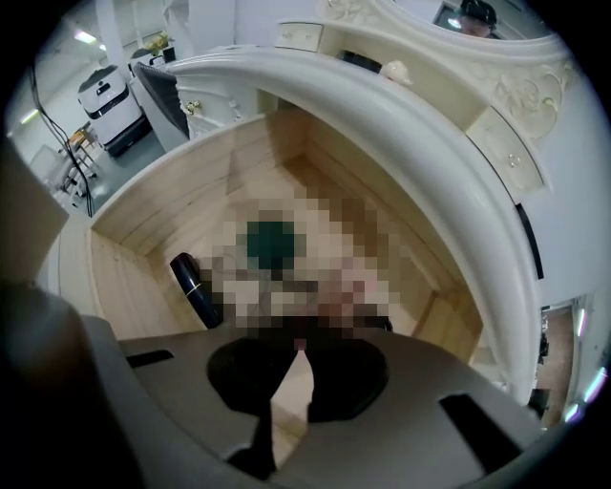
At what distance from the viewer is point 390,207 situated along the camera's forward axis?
0.15 m

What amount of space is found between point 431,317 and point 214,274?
262mm

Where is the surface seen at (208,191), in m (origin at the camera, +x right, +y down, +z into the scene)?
(-0.104, -0.051, 0.128)

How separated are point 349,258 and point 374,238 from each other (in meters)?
0.05

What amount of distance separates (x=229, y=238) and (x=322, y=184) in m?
0.13

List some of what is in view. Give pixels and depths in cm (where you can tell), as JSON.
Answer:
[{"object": "drawer floor", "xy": [173, 192]}, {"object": "dark blue tube", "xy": [194, 287], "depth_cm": 9.9}]

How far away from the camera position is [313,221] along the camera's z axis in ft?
0.54

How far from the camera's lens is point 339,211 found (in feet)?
0.57

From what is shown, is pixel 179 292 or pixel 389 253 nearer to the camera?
pixel 179 292

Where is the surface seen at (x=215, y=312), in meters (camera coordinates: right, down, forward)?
(-0.078, 0.061, 0.102)

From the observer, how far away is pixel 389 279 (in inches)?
6.09

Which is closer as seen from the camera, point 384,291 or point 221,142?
point 221,142

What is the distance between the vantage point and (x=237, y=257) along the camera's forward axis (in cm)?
13.2

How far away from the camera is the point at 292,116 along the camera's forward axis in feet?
0.42

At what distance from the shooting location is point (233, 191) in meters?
0.16

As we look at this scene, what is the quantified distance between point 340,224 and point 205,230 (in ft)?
0.50

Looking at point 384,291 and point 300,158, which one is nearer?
point 384,291

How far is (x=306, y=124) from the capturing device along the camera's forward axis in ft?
0.50
